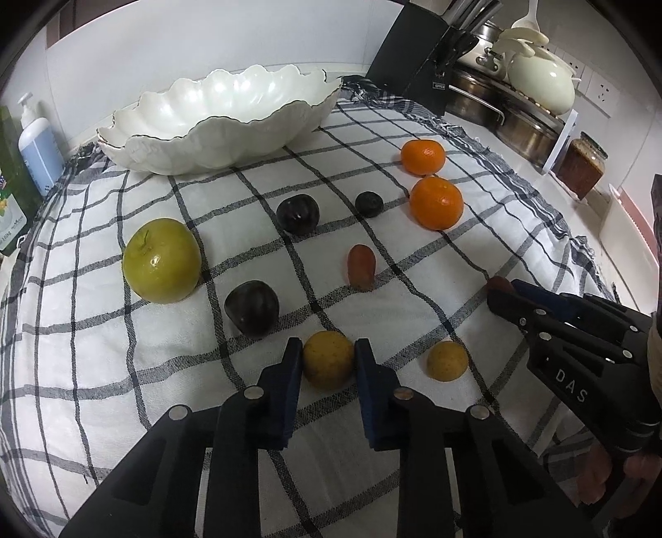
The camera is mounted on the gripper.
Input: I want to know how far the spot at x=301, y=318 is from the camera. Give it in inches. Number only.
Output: 5.4
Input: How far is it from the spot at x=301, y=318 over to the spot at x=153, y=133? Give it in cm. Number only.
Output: 32.1
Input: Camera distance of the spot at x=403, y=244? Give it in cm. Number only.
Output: 17.6
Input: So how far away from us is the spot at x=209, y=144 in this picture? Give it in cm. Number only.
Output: 15.3
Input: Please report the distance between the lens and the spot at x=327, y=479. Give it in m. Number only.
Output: 0.092
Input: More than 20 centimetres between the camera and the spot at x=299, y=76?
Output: yes
